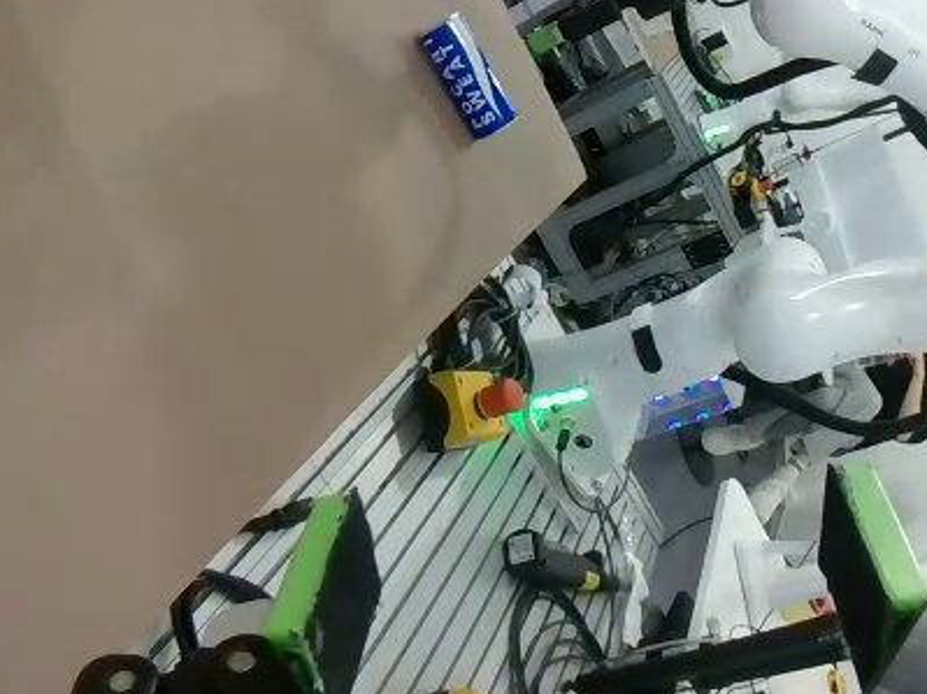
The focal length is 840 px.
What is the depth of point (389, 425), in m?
0.825
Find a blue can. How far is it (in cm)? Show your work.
Pixel: (465, 75)
Opposite edges: (437, 27), (499, 130)
Apparent size = √((499 − 437)² + (130 − 27)²) = 120 px
True size ≈ 13.1 cm
Distance from the camera = focal length × true size ÷ apparent size = 840 × 13.1 ÷ 120 = 91.7 cm
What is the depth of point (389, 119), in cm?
76.3
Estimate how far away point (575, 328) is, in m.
3.088
